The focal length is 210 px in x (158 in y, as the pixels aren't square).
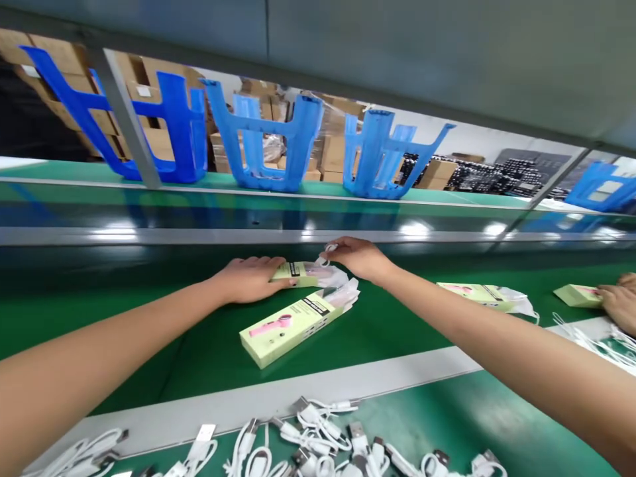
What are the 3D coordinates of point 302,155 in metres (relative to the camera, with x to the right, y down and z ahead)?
(-0.060, -0.434, 0.830)

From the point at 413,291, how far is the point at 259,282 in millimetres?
222

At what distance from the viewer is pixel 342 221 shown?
1195 mm

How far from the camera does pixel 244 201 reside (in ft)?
3.30

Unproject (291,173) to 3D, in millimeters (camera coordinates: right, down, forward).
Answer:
(-110, -358, 881)

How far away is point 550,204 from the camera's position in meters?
1.42

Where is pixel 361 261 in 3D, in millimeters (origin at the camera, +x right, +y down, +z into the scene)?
(65, 46, 305)

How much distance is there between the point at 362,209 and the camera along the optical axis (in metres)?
1.08

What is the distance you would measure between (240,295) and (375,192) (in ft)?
3.07

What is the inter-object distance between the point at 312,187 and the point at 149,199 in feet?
2.26

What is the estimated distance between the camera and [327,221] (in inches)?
47.72

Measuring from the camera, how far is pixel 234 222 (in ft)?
3.58

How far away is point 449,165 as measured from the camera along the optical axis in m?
4.38

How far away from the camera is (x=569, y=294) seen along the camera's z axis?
43.1 centimetres

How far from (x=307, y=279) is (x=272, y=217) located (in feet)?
2.65

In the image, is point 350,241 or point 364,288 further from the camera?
point 364,288

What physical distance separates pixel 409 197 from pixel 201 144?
1303 mm

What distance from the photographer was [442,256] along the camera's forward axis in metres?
1.56

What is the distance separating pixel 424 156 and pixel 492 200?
3.164ft
